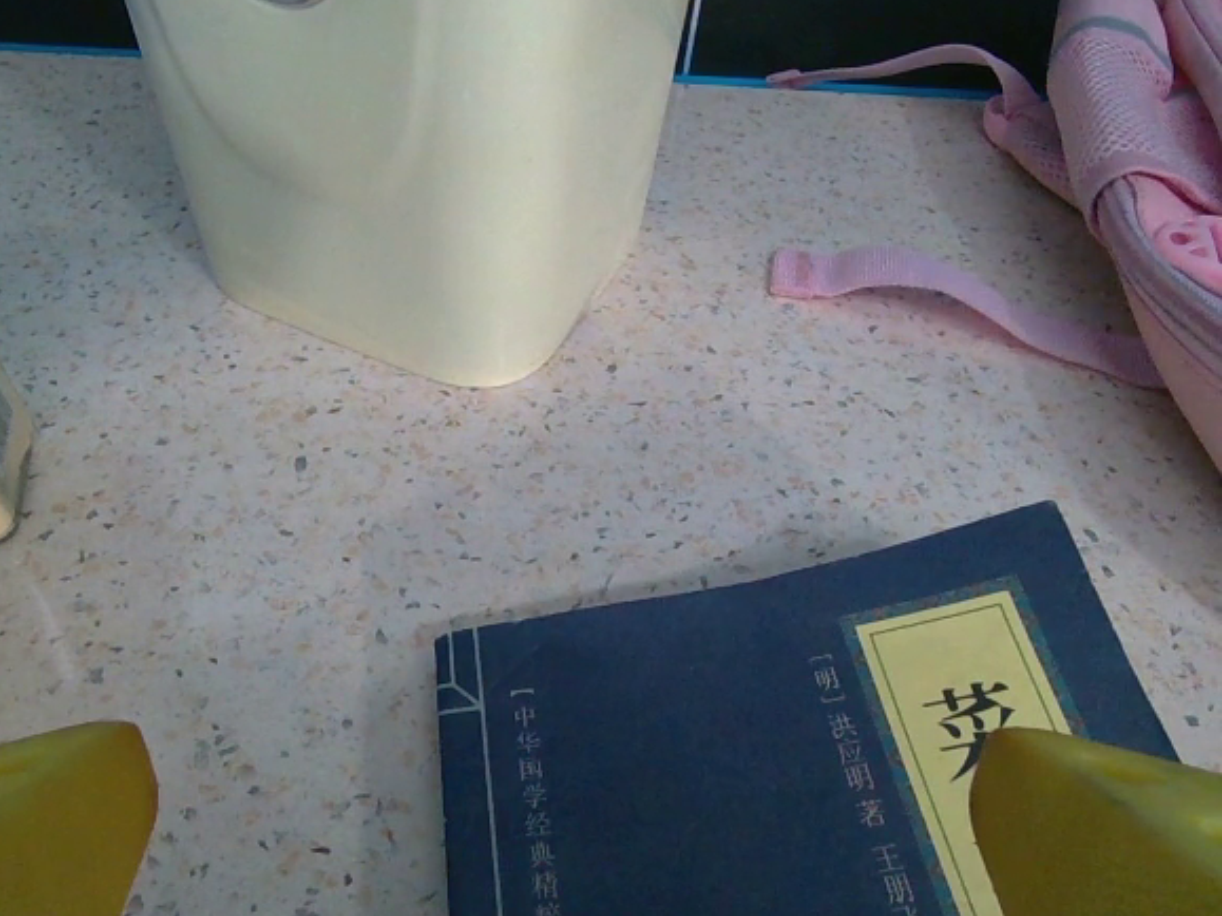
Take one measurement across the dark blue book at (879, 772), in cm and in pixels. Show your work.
Real size ≈ 12.9 cm
Opposite edges: (448, 867), (1153, 712)
Size in the image = √((1153 − 448)² + (867 − 712)²) = 722 px
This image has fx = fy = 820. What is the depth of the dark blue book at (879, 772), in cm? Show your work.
Distance from the camera = focal length × real size ÷ size in the image = 820 × 12.9 ÷ 722 = 14.7 cm
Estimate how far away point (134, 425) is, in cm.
22.2
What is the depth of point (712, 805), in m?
0.15
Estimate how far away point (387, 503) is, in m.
0.21
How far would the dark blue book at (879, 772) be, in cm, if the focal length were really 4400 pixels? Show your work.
Distance from the camera = focal length × real size ÷ size in the image = 4400 × 12.9 ÷ 722 = 78.6 cm
